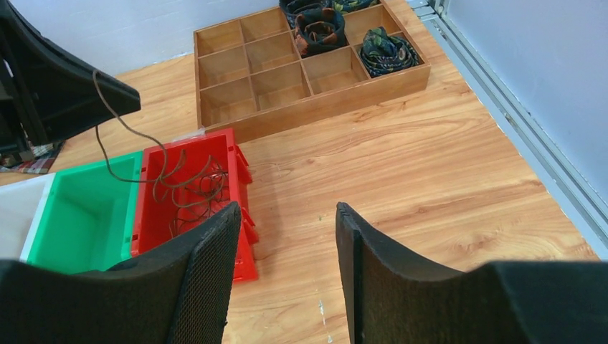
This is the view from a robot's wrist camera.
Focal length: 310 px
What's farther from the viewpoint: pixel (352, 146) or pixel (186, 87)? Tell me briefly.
Of the two, pixel (352, 146) and pixel (186, 87), the farther is pixel (186, 87).
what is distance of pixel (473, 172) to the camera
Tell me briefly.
Pixel (473, 172) appears at a camera distance of 388mm.
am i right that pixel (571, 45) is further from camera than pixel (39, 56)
Yes
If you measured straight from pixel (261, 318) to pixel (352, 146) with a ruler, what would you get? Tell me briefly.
distance from pixel (261, 318) to pixel (352, 146) is roughly 250mm
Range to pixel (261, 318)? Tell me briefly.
The distance between the lens and pixel (261, 318) is 338mm.
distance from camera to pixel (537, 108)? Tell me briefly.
Relative to the camera, pixel (537, 108) sits at a depth of 453mm.
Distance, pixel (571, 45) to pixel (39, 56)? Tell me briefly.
Pixel (571, 45) and pixel (39, 56) sit about 539mm from each other.
